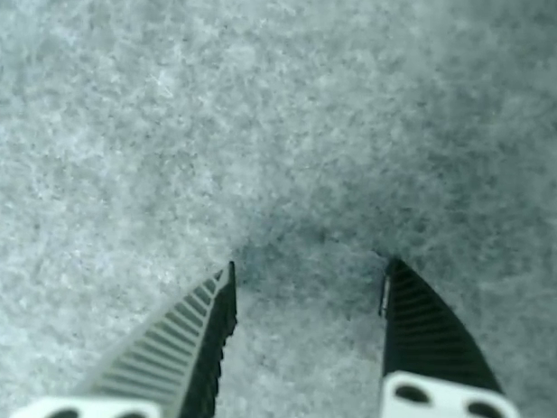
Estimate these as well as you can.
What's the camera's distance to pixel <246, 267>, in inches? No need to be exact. 5 inches
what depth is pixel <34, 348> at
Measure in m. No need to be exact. 0.14 meters
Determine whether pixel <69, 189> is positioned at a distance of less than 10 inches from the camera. yep
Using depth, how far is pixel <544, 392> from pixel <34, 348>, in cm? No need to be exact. 17 centimeters
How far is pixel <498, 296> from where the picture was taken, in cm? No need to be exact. 12 centimeters
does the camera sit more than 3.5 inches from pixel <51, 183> yep
